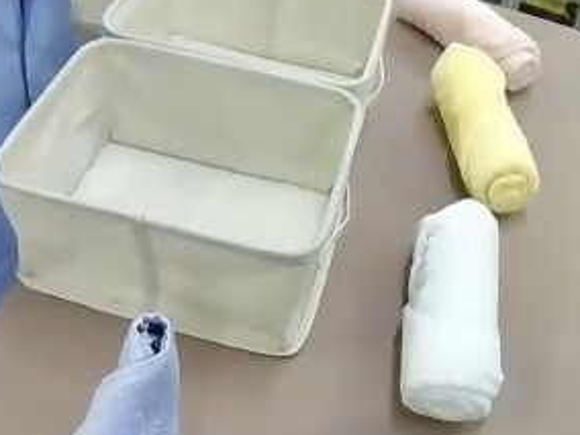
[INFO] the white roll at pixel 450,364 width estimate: 0.081m
